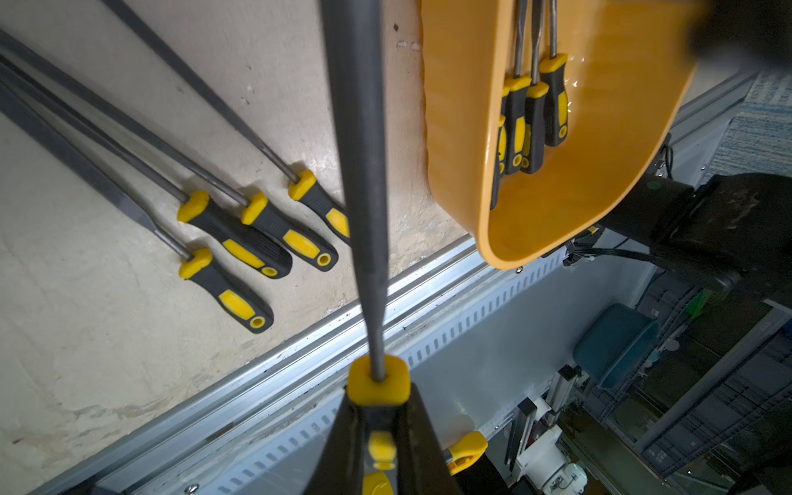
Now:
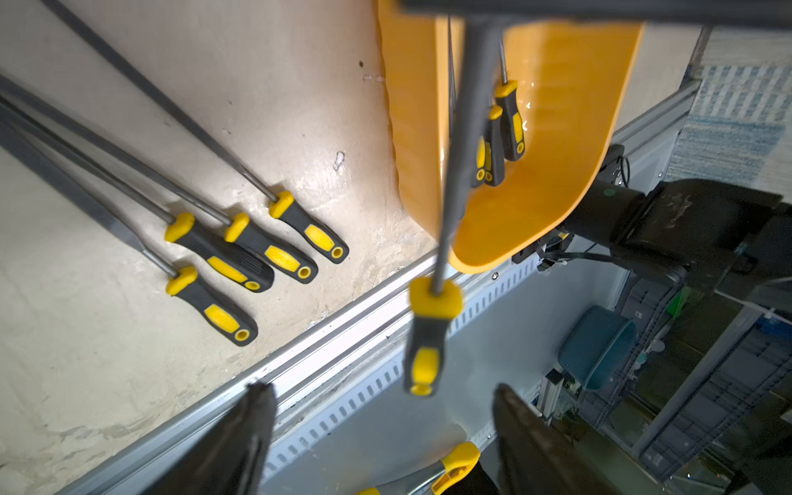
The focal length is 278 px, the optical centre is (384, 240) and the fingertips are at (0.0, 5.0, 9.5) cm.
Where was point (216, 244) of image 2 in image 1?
[232, 226]
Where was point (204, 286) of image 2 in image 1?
[219, 270]
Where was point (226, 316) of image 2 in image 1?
[241, 302]
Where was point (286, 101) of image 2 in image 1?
[311, 68]
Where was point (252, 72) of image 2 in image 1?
[274, 32]
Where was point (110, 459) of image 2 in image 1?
[124, 437]
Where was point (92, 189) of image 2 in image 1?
[98, 160]
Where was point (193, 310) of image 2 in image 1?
[207, 295]
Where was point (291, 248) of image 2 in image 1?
[311, 234]
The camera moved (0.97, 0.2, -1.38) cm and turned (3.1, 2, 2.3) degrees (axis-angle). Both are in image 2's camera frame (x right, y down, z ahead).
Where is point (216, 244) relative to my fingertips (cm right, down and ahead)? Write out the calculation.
Same point in image 1: (232, 226)
Lens distortion: small
Corrected for the turn = (232, 226) rotated by (-3.1, -2, -2.3) degrees = (219, 247)
Disparity in x = 219 - 216 = 3 px, too small to triangulate
Depth by eye: about 14.2 cm
Right of the camera = (x - centre x) * depth / focal length = (216 - 384) * 14.2 / 278 = -8.6 cm
Down from the camera = (y - centre y) * depth / focal length = (244 - 240) * 14.2 / 278 = 0.2 cm
From the fingertips = (right, down, depth) - fingertips = (-8.6, 0.2, 14.2) - (0.0, 5.0, 9.5) = (-8.6, -4.8, 4.7) cm
Between the fingers? no
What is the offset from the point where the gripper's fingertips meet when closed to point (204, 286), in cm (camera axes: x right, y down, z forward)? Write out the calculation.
Same point in image 1: (219, 270)
Lens distortion: small
Corrected for the turn = (219, 270) rotated by (-3.1, -2, -2.3) degrees = (206, 293)
Disparity in y = 293 - 286 = 7 px, too small to triangulate
Depth by eye: about 15.0 cm
Right of the camera: about -9.7 cm
Down from the camera: about 2.3 cm
From the fingertips = (right, down, depth) - fingertips = (-9.7, 2.3, 15.0) - (0.0, 5.0, 9.5) = (-9.7, -2.7, 5.5) cm
Between the fingers? no
